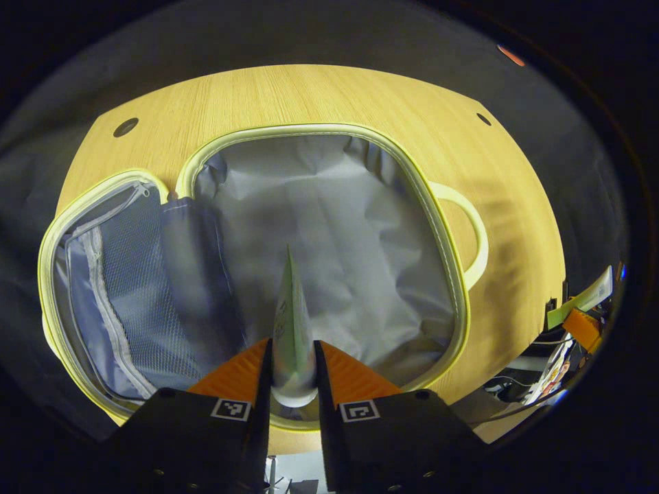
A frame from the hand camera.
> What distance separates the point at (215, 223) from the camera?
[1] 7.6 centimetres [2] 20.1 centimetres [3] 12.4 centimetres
[2]
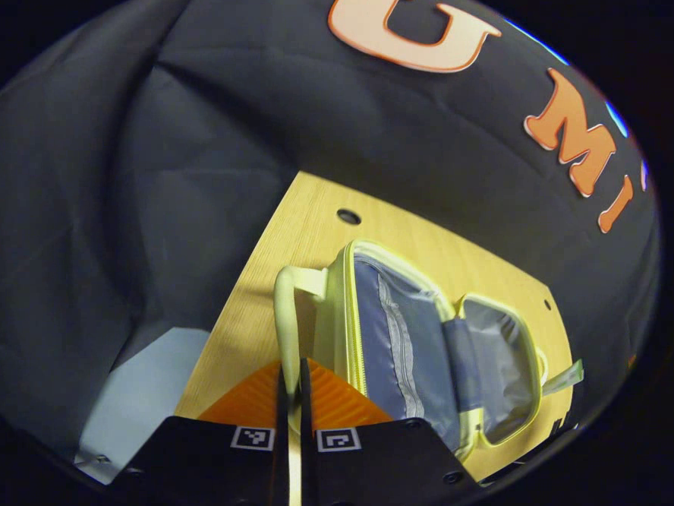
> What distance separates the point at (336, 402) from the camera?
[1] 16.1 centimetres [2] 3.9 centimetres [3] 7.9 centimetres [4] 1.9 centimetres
[3]
